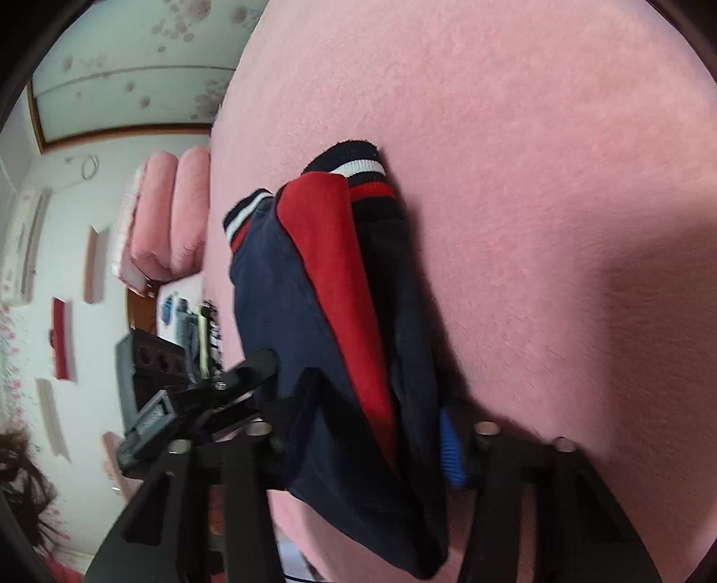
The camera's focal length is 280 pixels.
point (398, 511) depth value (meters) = 0.09
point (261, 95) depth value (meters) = 0.29
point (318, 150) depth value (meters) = 0.15
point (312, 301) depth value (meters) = 0.10
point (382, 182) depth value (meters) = 0.10
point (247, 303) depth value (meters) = 0.15
